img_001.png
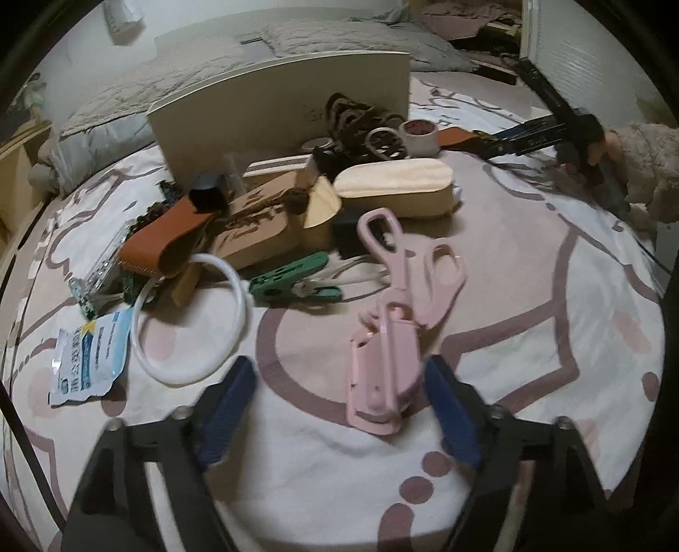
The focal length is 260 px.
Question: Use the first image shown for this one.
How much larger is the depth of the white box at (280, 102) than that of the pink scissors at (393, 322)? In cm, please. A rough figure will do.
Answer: Around 9 centimeters.

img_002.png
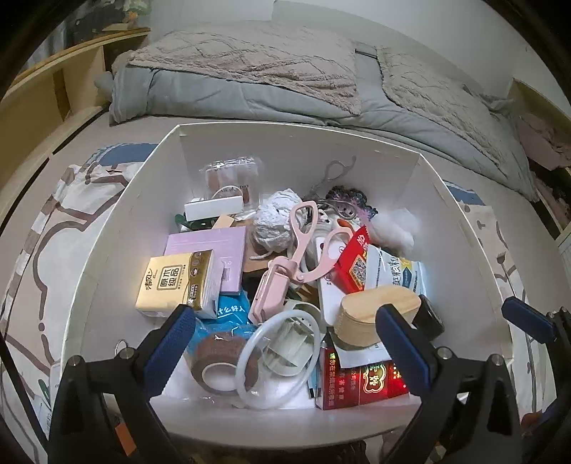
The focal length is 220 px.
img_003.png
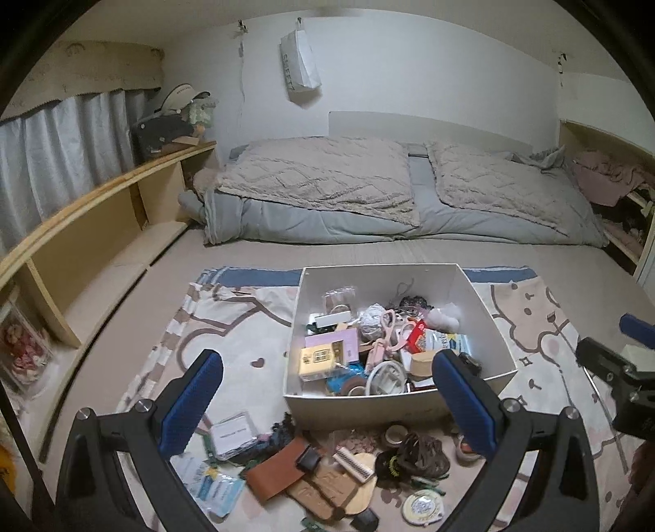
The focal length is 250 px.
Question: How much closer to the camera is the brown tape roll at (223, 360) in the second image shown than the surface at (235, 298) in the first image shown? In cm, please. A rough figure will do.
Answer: 3 centimeters.

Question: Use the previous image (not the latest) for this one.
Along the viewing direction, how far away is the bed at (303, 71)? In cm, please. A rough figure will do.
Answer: Around 45 centimeters.

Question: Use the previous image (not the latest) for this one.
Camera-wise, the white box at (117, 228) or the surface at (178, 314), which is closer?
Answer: The surface at (178, 314).

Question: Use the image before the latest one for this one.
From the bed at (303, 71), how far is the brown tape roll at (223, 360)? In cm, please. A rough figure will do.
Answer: Around 63 centimeters.

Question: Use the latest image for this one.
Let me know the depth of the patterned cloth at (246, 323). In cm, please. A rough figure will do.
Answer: Around 50 centimeters.

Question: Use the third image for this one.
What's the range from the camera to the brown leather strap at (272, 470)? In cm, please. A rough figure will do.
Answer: Around 24 centimeters.

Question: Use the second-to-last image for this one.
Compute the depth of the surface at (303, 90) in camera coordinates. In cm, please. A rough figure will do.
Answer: Around 47 centimeters.

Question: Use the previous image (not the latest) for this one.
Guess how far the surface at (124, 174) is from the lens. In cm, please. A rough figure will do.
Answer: Around 26 centimeters.

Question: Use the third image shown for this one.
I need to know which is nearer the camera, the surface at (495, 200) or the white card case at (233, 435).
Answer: The white card case at (233, 435).

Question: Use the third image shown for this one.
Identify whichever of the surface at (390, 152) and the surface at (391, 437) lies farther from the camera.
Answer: The surface at (390, 152).

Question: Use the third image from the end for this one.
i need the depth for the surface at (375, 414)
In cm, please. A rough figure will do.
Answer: Around 9 centimeters.

